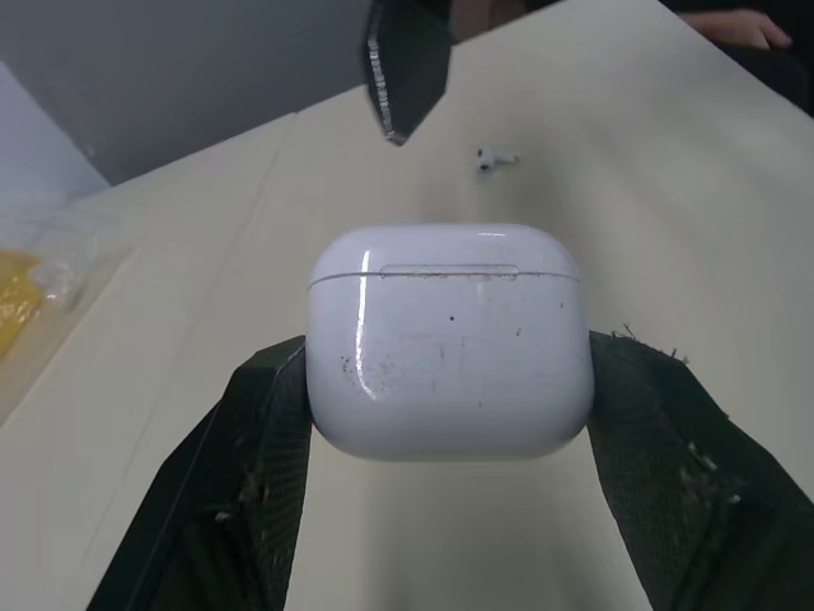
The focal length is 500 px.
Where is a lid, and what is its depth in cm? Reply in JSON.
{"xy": [443, 248], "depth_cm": 9.1}
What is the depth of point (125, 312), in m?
0.403
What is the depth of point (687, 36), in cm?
37.4
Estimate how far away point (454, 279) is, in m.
0.087
